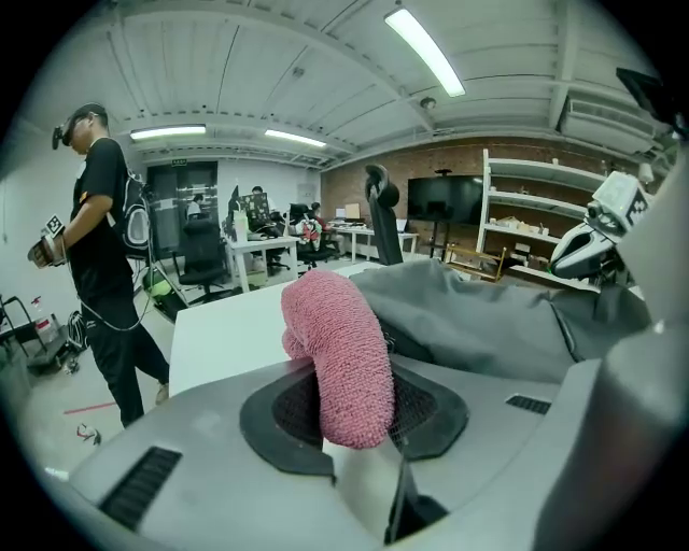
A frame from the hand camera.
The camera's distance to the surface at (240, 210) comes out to 3.8 feet.
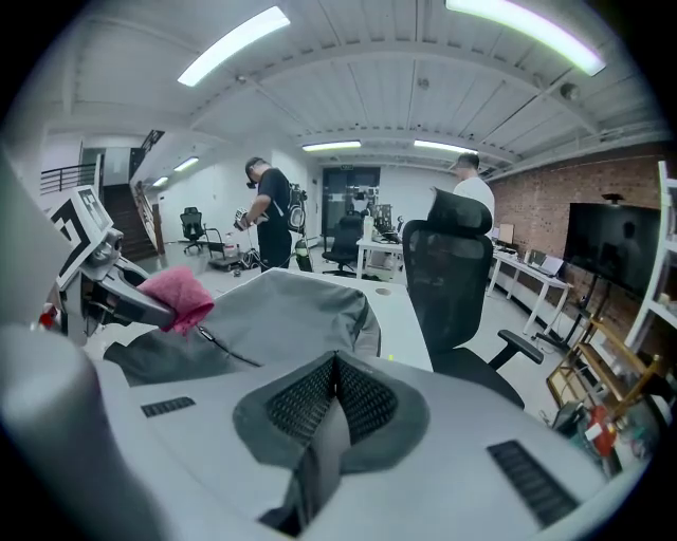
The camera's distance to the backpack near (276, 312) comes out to 1.0 feet.
